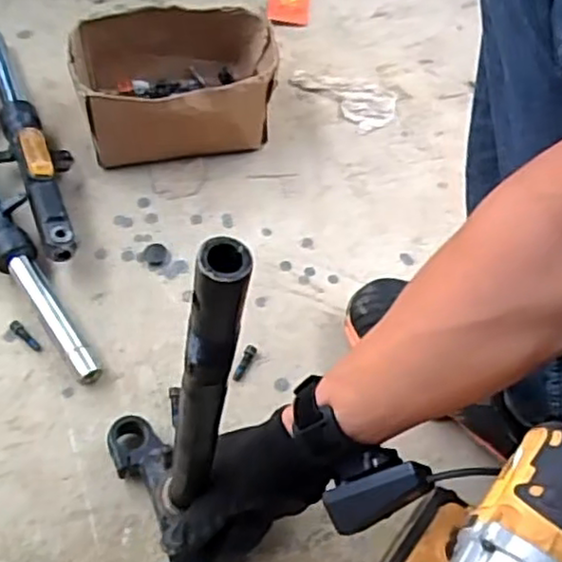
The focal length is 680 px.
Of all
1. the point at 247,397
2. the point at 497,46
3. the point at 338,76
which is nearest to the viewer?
the point at 497,46

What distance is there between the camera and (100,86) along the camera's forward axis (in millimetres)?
812

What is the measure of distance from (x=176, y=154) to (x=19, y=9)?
348 mm

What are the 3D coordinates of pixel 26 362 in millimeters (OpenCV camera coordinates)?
(-245, 78, 635)

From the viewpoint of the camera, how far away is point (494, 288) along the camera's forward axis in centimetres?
35.6

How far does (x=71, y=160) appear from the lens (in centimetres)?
75.8

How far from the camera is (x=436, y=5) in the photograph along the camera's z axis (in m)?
0.941

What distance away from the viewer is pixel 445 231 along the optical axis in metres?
0.745

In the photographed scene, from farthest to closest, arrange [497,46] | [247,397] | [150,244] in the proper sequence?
[150,244] > [247,397] > [497,46]

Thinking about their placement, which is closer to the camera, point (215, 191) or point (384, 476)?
point (384, 476)

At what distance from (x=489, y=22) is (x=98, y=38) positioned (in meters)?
0.501

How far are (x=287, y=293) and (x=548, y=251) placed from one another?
38.2 centimetres

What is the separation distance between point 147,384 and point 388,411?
0.948 feet

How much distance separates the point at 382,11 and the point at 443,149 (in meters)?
0.239

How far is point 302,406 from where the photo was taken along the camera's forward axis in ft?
1.499

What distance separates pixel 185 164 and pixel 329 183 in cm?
16.2

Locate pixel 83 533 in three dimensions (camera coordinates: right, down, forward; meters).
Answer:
(-0.168, 0.214, 0.555)

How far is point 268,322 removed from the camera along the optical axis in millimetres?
673

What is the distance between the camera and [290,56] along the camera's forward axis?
0.873 m

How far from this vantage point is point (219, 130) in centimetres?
73.7

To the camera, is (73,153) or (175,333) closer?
(175,333)

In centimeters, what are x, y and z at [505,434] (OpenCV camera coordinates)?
(17.5, 12.0, 53.9)

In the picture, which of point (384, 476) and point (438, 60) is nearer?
point (384, 476)
